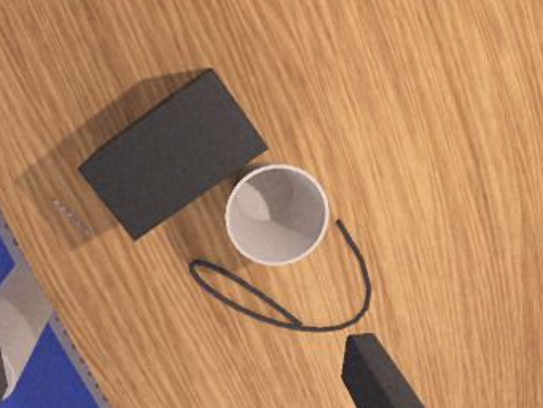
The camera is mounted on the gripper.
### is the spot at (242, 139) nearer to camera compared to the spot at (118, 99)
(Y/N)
Y.

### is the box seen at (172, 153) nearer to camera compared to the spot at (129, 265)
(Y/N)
Y.

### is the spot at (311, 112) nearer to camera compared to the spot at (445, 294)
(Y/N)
Y.

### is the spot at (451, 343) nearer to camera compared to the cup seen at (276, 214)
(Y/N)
N.

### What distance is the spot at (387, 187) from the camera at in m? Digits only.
0.566

